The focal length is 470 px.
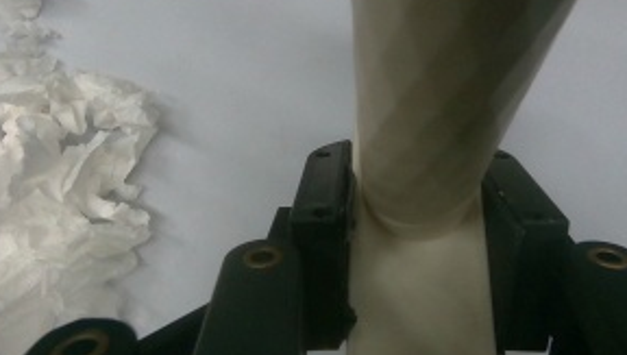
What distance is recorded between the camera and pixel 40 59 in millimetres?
224

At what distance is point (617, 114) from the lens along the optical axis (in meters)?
0.200

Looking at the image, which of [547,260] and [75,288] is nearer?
[547,260]

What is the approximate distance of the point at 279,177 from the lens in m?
0.194

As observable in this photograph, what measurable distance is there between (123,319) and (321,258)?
0.119 m

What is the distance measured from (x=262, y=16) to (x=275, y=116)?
2.34 inches

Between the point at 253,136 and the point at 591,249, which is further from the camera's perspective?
the point at 253,136

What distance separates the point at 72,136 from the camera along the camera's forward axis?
0.192 meters

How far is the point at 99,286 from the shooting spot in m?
0.177

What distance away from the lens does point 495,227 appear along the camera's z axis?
82 millimetres

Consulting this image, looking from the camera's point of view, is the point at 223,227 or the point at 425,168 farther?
the point at 223,227

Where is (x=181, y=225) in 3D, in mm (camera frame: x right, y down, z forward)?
(-49, 18, 186)

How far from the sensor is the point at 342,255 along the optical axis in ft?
0.259

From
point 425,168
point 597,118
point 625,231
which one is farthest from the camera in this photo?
point 597,118

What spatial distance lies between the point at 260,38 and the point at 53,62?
0.093 m

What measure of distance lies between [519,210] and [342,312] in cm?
3.4

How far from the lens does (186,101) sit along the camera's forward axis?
21.2cm

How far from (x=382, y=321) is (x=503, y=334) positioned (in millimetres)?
21

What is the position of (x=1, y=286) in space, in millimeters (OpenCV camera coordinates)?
(-108, 38, 177)

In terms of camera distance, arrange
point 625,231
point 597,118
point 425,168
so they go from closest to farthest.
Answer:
point 425,168 → point 625,231 → point 597,118

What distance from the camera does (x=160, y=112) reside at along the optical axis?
210 millimetres

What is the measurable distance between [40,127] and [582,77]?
235mm

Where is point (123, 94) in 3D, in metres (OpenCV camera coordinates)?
(-0.079, -0.035, 0.205)
